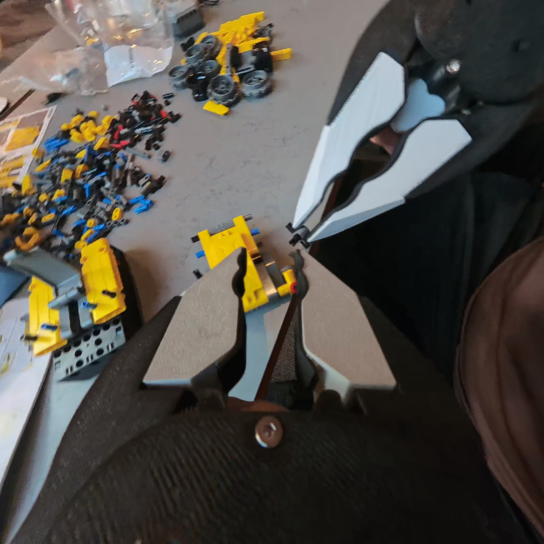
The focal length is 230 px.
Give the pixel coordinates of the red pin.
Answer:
(293, 288)

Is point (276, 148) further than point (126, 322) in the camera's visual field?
Yes

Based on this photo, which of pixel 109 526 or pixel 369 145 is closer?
pixel 109 526

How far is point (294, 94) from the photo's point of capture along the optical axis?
10.96 inches

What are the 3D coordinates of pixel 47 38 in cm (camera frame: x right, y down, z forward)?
(-50.2, -52.2, 51.1)

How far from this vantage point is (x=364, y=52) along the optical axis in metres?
0.12

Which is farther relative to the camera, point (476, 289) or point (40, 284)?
point (476, 289)

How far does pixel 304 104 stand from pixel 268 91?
5.8 centimetres

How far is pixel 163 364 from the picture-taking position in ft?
0.22

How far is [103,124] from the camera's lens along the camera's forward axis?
1.065 feet

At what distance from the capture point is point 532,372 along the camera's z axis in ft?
0.51

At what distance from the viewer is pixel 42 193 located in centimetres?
28.2

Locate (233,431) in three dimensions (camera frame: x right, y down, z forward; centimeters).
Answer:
(-0.8, 3.5, 5.0)

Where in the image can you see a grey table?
(235, 153)

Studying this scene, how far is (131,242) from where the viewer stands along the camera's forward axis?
0.23m

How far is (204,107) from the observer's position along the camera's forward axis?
293mm

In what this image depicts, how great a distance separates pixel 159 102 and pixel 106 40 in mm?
168

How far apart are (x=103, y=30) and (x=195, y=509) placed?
0.60 meters

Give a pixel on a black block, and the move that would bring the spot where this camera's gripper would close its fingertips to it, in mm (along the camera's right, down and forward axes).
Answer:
(301, 233), offset (21, -12, 7)
